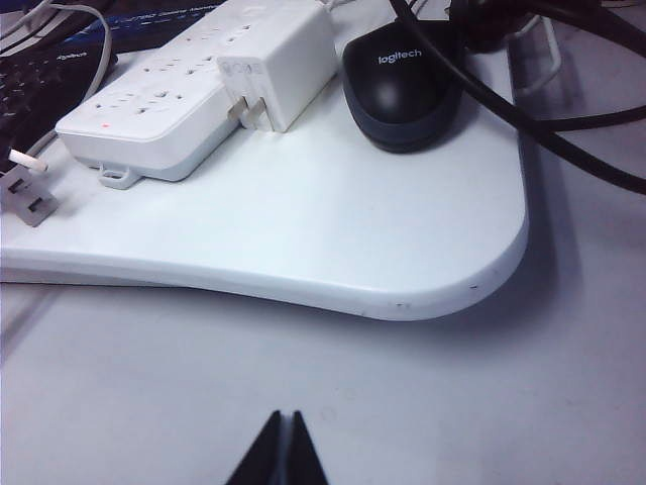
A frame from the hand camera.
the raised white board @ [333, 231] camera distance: 193 mm
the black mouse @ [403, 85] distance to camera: 209 mm
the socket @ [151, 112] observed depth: 244 mm
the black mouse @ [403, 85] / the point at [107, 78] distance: 281 mm
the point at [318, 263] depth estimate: 183 mm
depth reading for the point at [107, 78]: 379 mm
